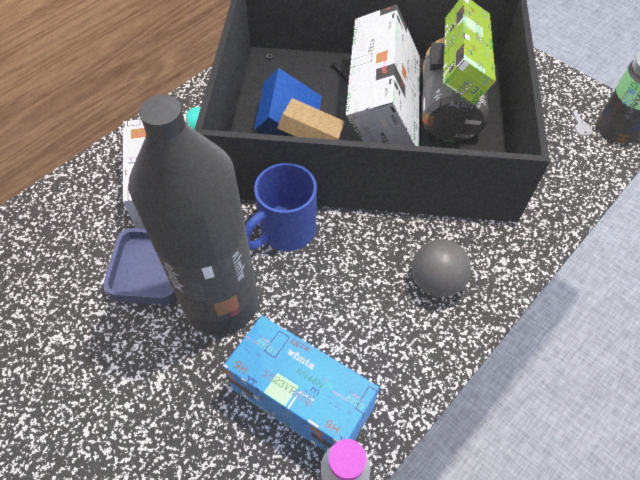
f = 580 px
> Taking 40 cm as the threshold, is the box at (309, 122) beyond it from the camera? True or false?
True.
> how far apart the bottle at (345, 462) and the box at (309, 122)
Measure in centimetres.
About 40 cm.
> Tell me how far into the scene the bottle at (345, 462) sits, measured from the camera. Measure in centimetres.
About 46 cm.
